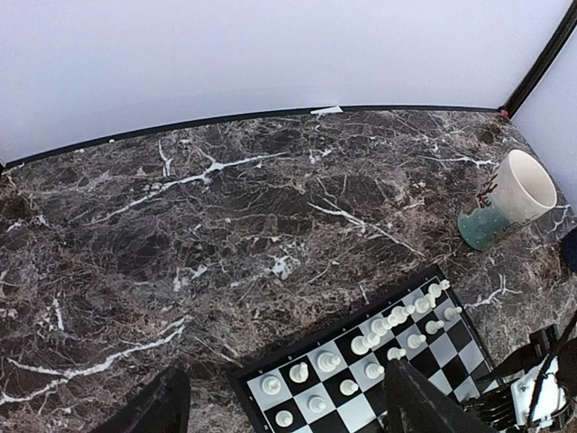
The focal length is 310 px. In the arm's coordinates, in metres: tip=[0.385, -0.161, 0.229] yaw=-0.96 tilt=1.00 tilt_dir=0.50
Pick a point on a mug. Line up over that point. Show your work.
Mug: at (517, 193)
Where the gripper would land: (251, 391)
Error right in the picture ≈ 0.294 m
Error up in the picture ≈ 0.175 m
Picture right, in the arm's axes = (cos(yaw), sin(yaw)) = (cos(-0.96), sin(-0.96)) = (0.574, -0.819)
Picture up, in the arm's axes = (-sin(yaw), cos(yaw)) = (0.819, 0.574)
Move = error right * picture right + error up * picture up = 0.294 * (0.574, -0.819) + 0.175 * (0.819, 0.574) = (0.312, -0.140) m
Goal = tip + move = (0.385, -0.161) + (0.312, -0.140) = (0.697, -0.301) m
Distance to move = sqrt(0.312^2 + (-0.140)^2) = 0.342 m
Lined up to begin with (within 0.02 m)? 0.342 >= 0.02, so no
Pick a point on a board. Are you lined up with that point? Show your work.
Board: at (452, 358)
Where the gripper would land: (251, 391)
Error right in the picture ≈ 0.227 m
Error up in the picture ≈ 0.017 m
Picture right, in the arm's axes = (cos(yaw), sin(yaw)) = (cos(-0.96), sin(-0.96)) = (0.574, -0.819)
Picture up, in the arm's axes = (-sin(yaw), cos(yaw)) = (0.819, 0.574)
Move = error right * picture right + error up * picture up = 0.227 * (0.574, -0.819) + 0.017 * (0.819, 0.574) = (0.144, -0.176) m
Goal = tip + move = (0.385, -0.161) + (0.144, -0.176) = (0.529, -0.337) m
Distance to move = sqrt(0.144^2 + (-0.176)^2) = 0.227 m
Lined up (within 0.02 m)? 0.227 >= 0.02, so no
